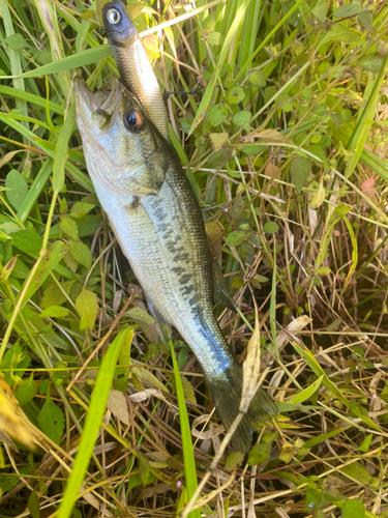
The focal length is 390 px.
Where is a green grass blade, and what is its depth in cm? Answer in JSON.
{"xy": [71, 61], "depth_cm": 27.5}
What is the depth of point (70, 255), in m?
0.297
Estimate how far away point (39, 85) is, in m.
0.332
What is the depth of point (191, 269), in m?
0.307
